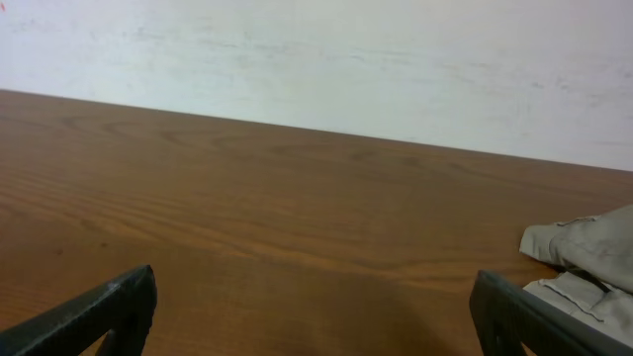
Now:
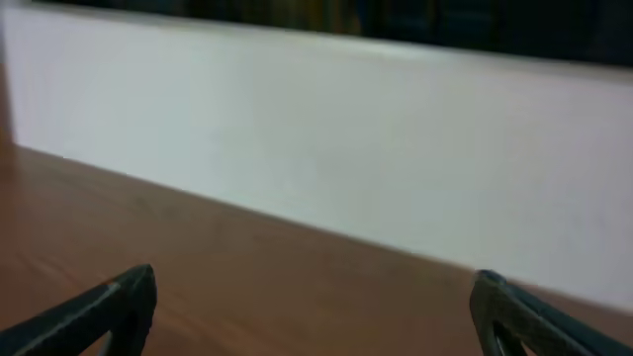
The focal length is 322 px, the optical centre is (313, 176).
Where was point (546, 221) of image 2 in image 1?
[505, 79]
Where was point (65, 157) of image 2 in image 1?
out of view
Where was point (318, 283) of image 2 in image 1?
[279, 171]
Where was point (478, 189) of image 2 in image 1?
[437, 52]
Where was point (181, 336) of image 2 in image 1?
[135, 239]
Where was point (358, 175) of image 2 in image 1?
[309, 53]
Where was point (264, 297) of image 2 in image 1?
[222, 191]
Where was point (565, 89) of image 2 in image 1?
out of view
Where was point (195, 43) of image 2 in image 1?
out of view
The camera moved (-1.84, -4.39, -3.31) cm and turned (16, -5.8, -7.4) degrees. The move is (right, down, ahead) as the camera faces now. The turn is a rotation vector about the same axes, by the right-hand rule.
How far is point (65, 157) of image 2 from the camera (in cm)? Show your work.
Match in image 1: out of view, so can't triangulate
Depth ≈ 84.8 cm
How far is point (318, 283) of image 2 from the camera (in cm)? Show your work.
Match in image 1: (279, 171)
Lens distortion: small
With the camera's turn undone = (279, 171) rotated by (-16, 5.8, 7.4) degrees = (306, 260)
Shift in y = 260 − 283 = -23 px
Pixels from centre = 260 − 176 = 84 px
Depth = (focal length × move down − pixels from centre × move ahead) / shift = (322 × (-4.39) − 84 × (-3.31)) / (-23) = (-1413.58 − (-278.04)) / (-23) = -1135.54 / (-23) = 49.4 cm
